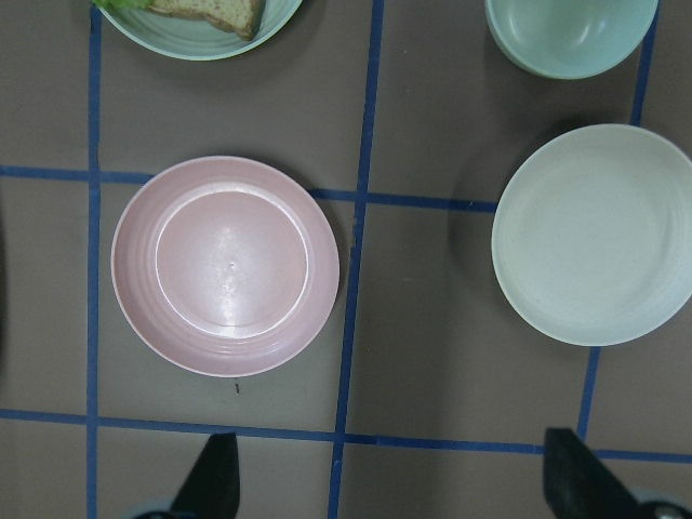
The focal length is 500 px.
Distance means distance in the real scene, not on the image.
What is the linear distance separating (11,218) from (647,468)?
26.47 inches

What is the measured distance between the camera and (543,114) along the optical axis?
455 mm

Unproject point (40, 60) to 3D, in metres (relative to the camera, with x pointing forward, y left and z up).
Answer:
(0.439, 0.271, 0.177)

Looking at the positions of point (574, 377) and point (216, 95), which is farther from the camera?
point (574, 377)

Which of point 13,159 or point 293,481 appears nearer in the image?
point 13,159

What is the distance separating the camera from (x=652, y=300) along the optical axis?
0.469m

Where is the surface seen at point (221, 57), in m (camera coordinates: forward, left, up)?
(0.420, 0.107, 0.171)

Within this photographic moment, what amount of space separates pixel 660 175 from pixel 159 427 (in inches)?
20.85

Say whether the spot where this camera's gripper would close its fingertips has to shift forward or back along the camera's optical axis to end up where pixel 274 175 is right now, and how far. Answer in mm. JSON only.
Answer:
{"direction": "forward", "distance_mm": 284}

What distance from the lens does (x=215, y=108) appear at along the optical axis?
0.449 m

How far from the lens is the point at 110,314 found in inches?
18.86

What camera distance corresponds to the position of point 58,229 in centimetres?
46.4

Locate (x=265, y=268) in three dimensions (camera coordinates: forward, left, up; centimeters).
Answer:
(47.3, 7.9, -0.7)

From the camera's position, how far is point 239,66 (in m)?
0.443

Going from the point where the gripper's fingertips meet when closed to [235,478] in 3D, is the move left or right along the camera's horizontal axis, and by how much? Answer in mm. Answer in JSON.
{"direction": "left", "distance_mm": 45}

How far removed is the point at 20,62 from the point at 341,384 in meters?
0.413

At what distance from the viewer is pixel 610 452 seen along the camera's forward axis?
513 millimetres

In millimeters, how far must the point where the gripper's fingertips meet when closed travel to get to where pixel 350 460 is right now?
377

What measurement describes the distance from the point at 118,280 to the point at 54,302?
7.3 cm

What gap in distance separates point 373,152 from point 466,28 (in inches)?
5.30

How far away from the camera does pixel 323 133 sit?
1.492ft

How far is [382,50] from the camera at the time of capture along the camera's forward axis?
443 mm

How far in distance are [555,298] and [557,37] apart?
234mm

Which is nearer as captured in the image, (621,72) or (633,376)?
(621,72)

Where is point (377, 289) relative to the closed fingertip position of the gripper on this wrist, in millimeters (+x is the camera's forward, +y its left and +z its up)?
(320, -15, 31)
